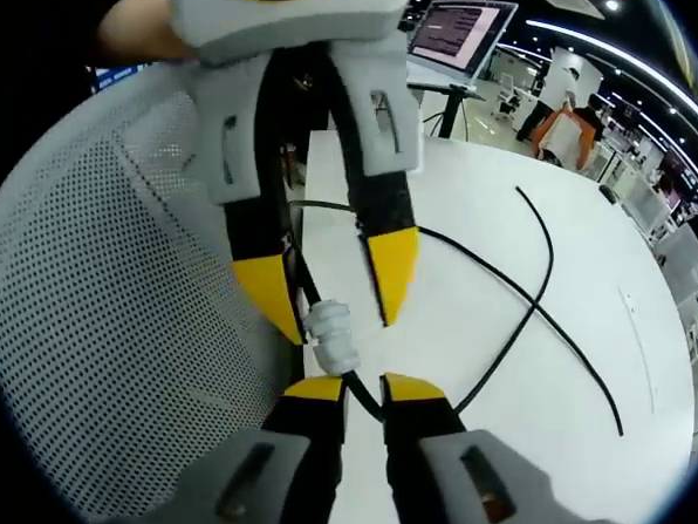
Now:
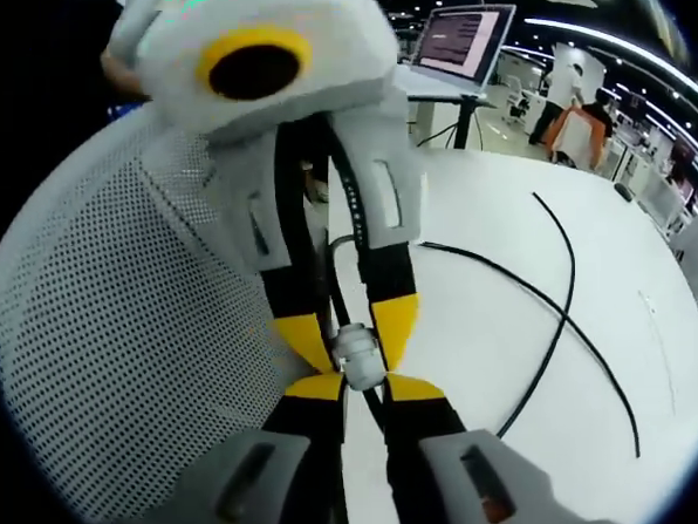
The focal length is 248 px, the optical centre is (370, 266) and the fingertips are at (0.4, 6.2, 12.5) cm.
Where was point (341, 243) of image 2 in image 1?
[316, 206]
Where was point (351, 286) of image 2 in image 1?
[321, 265]
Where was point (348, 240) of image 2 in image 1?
[323, 206]
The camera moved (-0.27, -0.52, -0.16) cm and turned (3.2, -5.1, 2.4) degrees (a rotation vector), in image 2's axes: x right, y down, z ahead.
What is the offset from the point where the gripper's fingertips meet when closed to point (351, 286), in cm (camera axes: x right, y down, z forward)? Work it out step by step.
In image 1: (321, 265)
Lens distortion: small
Corrected for the turn = (321, 265) rotated by (-3.2, 5.1, -2.4) degrees = (344, 280)
Parallax in x = 344 - 351 = -7 px, too small to triangulate
Depth ≈ 26.4 cm
Right of the camera = (x - centre x) * depth / focal length = (351 - 370) * 26.4 / 248 = -2.0 cm
Down from the camera = (y - centre y) * depth / focal length = (286 - 266) * 26.4 / 248 = 2.1 cm
From the fingertips = (right, down, depth) - fingertips = (-2.0, 2.1, 26.4) - (0.4, 6.2, 12.5) = (-2.4, -4.1, 13.9) cm
Would closing now pinch that exact spot? no
